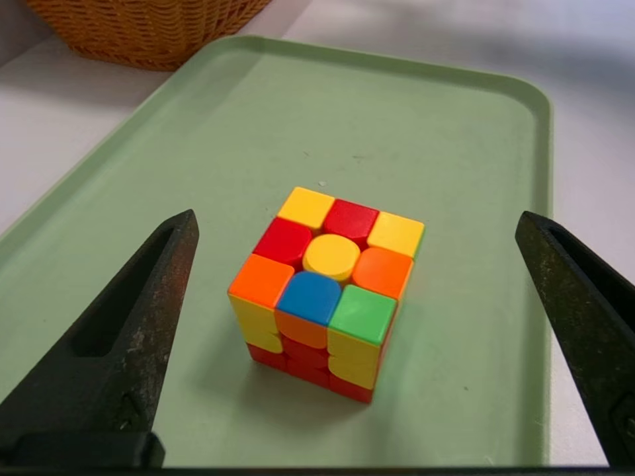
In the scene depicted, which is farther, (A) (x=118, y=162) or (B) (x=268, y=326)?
(A) (x=118, y=162)

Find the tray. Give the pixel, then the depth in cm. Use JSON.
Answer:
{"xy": [231, 133], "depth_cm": 28.6}

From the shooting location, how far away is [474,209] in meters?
0.240

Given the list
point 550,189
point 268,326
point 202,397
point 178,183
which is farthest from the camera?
point 178,183

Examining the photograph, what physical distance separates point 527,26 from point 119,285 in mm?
423

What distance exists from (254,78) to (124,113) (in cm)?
10.0

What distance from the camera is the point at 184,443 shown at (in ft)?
0.547

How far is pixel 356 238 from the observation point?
0.158m

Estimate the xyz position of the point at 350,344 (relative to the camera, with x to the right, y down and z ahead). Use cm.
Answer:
(1.1, 3.5, 13.9)

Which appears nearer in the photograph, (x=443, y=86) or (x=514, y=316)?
(x=514, y=316)

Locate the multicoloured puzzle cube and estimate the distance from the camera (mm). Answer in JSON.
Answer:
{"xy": [327, 291], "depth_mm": 144}

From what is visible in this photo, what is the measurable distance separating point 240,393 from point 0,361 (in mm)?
109

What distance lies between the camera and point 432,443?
0.544ft

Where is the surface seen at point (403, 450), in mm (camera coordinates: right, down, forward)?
(33, 82, 164)

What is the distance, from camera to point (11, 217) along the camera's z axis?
246 mm

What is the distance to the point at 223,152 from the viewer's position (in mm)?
274

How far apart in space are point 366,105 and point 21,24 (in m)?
0.312

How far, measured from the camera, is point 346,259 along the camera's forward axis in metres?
0.151

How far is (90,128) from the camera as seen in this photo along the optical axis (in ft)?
0.987
